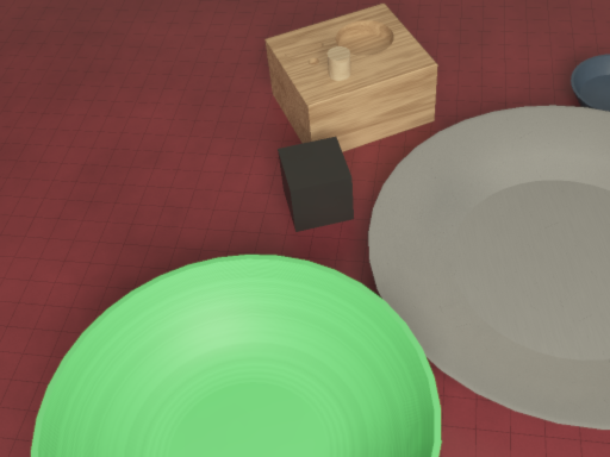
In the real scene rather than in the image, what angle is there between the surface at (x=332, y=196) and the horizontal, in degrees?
90
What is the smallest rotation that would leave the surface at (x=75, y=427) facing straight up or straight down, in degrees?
54
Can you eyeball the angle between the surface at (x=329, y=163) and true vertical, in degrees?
90
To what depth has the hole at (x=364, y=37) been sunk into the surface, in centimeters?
1.1
